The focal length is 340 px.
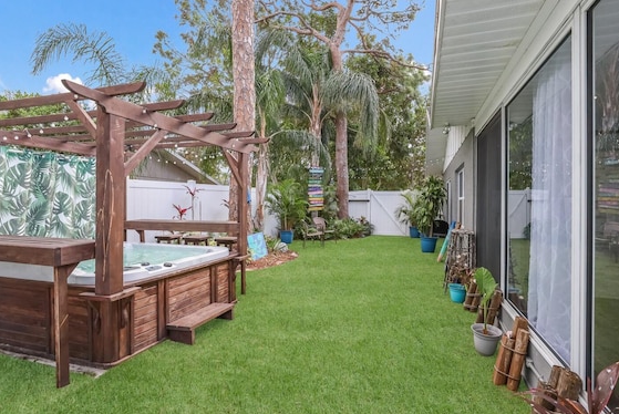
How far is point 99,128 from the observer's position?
2.66m

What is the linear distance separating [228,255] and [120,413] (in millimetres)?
2188

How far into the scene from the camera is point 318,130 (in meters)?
10.7

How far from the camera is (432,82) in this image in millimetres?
3804

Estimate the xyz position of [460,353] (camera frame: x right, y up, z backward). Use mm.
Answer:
(1238, -1203, -2820)

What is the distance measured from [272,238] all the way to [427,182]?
14.3ft

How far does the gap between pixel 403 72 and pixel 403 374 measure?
13602 mm

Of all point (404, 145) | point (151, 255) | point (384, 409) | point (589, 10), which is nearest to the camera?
point (589, 10)

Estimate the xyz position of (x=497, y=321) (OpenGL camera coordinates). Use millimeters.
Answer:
(1904, -1157, -3457)

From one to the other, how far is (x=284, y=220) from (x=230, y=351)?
6513 mm

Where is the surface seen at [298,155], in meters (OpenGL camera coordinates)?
(-0.33, 1.59, -10.59)

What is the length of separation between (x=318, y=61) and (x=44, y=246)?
948 cm

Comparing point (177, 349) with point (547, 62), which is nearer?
point (547, 62)

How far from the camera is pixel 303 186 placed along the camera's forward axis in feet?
34.6

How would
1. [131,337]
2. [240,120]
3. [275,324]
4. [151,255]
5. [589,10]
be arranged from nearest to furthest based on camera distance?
[589,10] → [131,337] → [275,324] → [151,255] → [240,120]

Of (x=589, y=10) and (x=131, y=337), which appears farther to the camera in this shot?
(x=131, y=337)

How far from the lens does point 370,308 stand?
13.0 ft

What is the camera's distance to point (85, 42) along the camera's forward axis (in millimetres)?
6331

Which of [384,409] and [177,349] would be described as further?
[177,349]

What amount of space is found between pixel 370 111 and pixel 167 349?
25.5 feet

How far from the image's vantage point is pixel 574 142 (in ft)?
5.92

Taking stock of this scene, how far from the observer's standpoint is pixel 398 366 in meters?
2.61

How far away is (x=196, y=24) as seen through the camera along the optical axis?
14.3 m
